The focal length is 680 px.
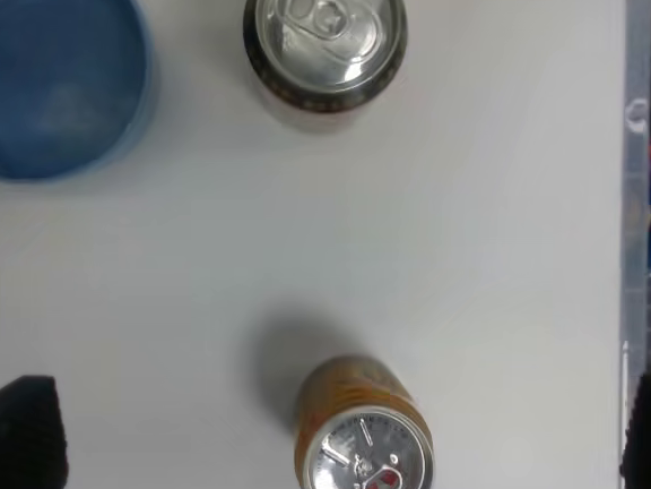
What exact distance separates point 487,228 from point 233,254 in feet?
0.473

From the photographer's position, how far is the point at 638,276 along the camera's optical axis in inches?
15.40

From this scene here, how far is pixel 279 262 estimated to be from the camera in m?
0.381

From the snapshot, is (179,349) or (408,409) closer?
(408,409)

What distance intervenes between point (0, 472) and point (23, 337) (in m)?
0.307

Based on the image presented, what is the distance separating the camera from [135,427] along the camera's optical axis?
383 millimetres

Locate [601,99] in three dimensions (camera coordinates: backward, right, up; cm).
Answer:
(-38.3, 15.4, 8.1)

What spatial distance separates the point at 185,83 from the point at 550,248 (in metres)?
0.223

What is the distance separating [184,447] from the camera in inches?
15.16

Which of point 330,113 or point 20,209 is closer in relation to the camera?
point 330,113

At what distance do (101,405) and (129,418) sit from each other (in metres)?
0.017

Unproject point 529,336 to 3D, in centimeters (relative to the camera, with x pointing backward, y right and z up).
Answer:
(-39.1, 11.7, -5.3)

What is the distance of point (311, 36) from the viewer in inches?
10.27

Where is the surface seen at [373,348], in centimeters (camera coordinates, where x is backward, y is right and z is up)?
(-38.7, 2.7, -5.9)

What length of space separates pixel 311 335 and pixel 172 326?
7.8cm

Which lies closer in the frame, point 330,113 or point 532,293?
point 330,113

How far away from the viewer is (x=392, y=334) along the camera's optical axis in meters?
0.387

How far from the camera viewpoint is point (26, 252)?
373mm

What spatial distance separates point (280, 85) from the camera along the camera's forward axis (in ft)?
0.877

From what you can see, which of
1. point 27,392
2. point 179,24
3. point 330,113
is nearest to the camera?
point 27,392

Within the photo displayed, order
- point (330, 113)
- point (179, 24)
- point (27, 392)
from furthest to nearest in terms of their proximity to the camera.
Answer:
1. point (179, 24)
2. point (330, 113)
3. point (27, 392)

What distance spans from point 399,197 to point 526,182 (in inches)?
2.84

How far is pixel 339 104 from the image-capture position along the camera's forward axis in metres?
0.271
